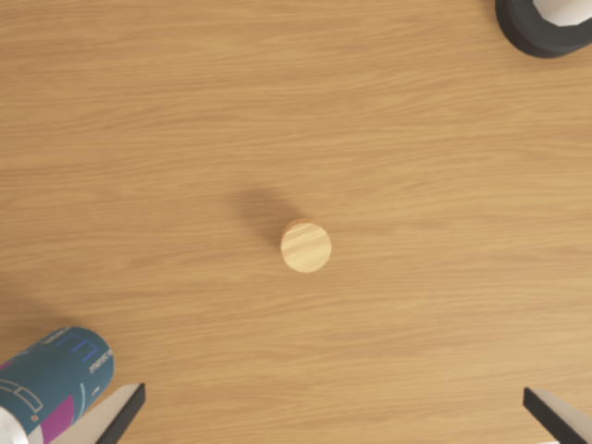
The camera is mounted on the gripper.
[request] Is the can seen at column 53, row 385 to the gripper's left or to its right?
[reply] left
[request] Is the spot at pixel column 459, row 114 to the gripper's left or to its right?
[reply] right
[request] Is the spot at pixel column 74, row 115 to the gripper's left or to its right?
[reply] left
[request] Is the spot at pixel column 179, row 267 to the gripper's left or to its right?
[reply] left
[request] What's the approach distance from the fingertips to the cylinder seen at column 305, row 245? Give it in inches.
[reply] 7.4 in
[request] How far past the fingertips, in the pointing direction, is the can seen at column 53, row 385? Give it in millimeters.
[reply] 137 mm
